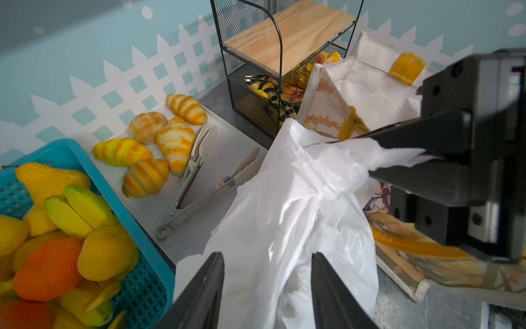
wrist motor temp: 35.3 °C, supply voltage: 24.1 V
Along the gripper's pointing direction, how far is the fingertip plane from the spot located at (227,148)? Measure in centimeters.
33.9 cm.
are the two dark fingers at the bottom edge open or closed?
They're open, with a clear gap between them.
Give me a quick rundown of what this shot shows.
A black gripper on the right is holding a white bag near a teal basket of fruit-like items, some bread-like pieces with metal tongs, and a black wire rack with a wooden top.
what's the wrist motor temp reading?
35.3 °C
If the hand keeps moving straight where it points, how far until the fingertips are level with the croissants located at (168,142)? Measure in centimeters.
30.8 cm.
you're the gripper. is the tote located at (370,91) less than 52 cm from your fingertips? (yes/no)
Yes.
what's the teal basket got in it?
The teal basket has yellow and orange fruit-like items in it.
